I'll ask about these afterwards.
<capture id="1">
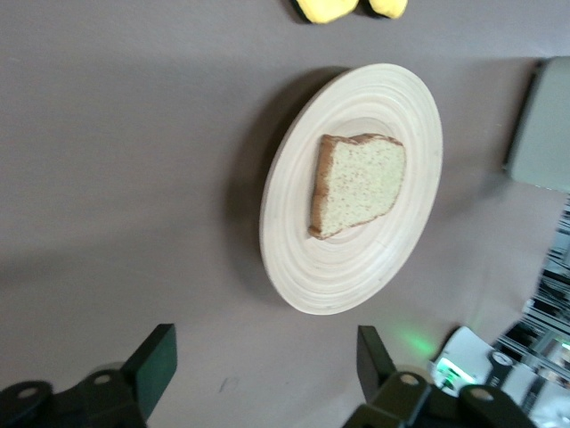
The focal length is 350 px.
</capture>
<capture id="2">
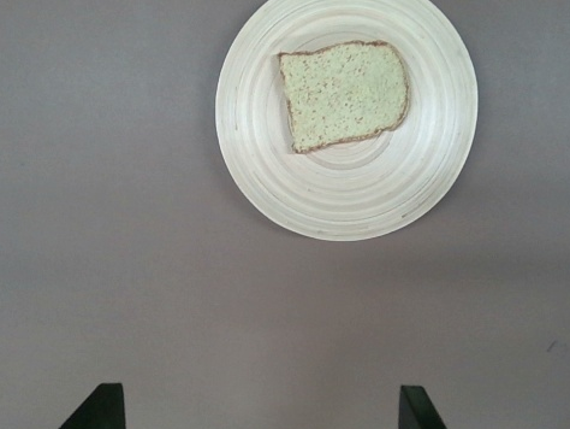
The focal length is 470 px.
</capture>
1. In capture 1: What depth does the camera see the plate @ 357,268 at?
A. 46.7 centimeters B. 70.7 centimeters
A
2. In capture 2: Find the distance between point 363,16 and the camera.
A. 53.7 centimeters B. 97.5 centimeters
A
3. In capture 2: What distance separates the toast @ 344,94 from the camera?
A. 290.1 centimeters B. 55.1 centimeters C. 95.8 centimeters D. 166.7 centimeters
B
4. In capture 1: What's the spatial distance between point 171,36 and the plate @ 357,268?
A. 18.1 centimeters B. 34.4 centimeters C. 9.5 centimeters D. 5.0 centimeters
B
